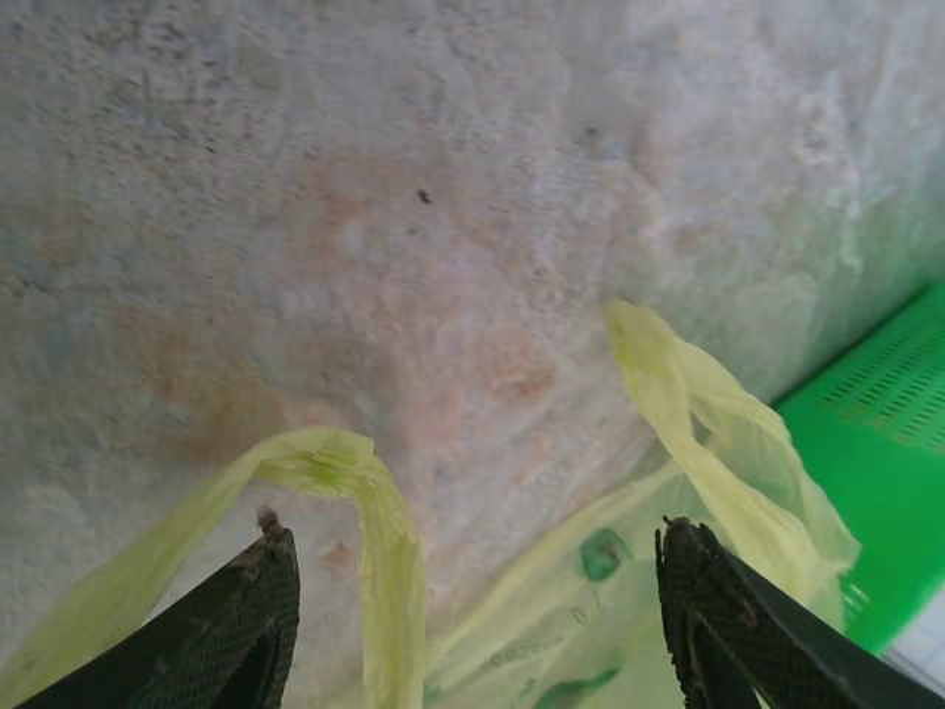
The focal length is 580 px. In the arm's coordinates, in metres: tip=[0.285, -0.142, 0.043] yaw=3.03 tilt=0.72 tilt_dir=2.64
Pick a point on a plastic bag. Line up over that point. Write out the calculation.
Plastic bag: at (319, 461)
Spot straight below the gripper: (370, 436)
Offset right in the picture ≈ -0.011 m
Offset up in the picture ≈ 0.002 m
Picture right, in the arm's axes = (cos(yaw), sin(yaw)) = (cos(3.03), sin(3.03)) = (-0.994, 0.111)
Picture up, in the arm's axes = (-sin(yaw), cos(yaw)) = (-0.111, -0.994)
Move = offset right × picture right + offset up × picture up = -0.011 × (-0.994, 0.111) + 0.002 × (-0.111, -0.994) = (0.011, -0.003) m
Target = tip + move = (0.285, -0.142) + (0.011, -0.003) = (0.296, -0.145) m
Distance to move = √(0.011² + (-0.003)²) = 0.011 m
Lined up to begin with (within 0.02 m)? 0.011 < 0.02, so yes
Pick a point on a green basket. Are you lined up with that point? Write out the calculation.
Green basket: at (864, 421)
Spot straight below the gripper: (370, 436)
Offset right in the picture ≈ 0.239 m
Offset up in the picture ≈ -0.128 m (as if seen from straight overhead; perspective puts the point's pixel above the landing spot)
Picture right, in the arm's axes = (cos(yaw), sin(yaw)) = (cos(3.03), sin(3.03)) = (-0.994, 0.111)
Picture up, in the arm's axes = (-sin(yaw), cos(yaw)) = (-0.111, -0.994)
Move = offset right × picture right + offset up × picture up = 0.239 × (-0.994, 0.111) + (-0.128) × (-0.111, -0.994) = (-0.223, 0.154) m
Target = tip + move = (0.285, -0.142) + (-0.223, 0.154) = (0.062, 0.012) m
Distance to move = √((-0.223)² + 0.154²) = 0.271 m
Lined up (within 0.02 m)? 0.271 ≥ 0.02, so no
